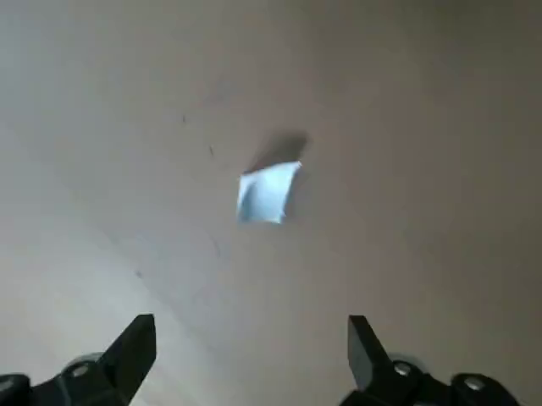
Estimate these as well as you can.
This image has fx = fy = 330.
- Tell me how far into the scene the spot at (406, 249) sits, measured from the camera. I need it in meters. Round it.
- 0.34 m.
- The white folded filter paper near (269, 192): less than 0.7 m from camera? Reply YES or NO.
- YES.
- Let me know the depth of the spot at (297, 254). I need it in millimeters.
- 337 mm.
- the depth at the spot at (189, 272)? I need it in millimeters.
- 337 mm.
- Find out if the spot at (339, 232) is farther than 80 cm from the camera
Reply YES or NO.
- NO.
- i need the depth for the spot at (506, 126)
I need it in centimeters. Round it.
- 31 cm.
